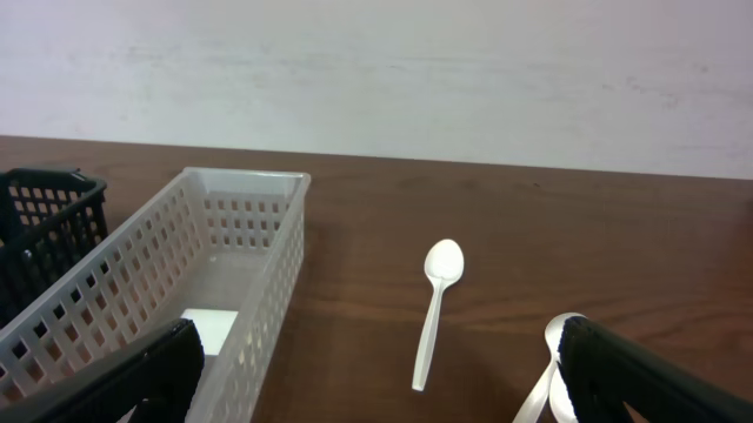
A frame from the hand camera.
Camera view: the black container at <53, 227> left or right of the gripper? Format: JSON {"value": "left"}
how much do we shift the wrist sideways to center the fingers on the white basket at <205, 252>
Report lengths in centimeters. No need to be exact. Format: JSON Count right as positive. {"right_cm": -17}
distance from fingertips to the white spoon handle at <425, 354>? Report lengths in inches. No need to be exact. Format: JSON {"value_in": 9}
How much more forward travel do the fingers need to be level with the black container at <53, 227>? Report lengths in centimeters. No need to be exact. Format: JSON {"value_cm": 19}
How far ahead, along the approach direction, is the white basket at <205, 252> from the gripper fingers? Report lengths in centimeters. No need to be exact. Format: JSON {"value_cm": 25}
